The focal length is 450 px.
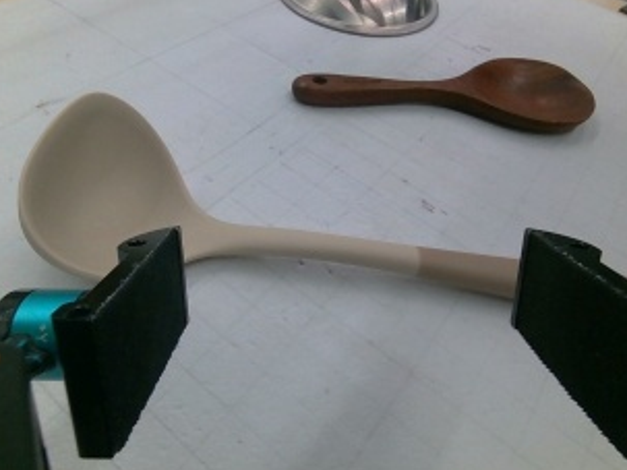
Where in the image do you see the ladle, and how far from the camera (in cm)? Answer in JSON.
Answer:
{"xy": [104, 181], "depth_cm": 19.8}

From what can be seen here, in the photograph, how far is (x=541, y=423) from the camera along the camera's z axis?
0.185m

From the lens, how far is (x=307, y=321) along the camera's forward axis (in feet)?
0.652

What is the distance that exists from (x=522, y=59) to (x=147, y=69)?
0.273m

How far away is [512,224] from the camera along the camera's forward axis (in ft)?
0.828

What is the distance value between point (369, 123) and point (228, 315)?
161 millimetres

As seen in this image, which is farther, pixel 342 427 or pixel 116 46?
pixel 116 46

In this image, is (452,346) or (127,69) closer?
(452,346)

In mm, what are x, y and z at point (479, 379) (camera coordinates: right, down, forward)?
(71, 62, 193)

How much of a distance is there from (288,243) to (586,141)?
0.775 feet

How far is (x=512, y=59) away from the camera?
0.337 meters

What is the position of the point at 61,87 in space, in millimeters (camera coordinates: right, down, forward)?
(-157, -91, 274)

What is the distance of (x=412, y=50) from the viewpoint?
1.170 feet

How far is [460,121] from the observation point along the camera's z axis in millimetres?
306

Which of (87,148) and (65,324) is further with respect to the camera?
(87,148)

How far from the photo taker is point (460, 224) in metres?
0.247

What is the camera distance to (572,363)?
0.086 meters

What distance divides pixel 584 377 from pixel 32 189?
17.0cm
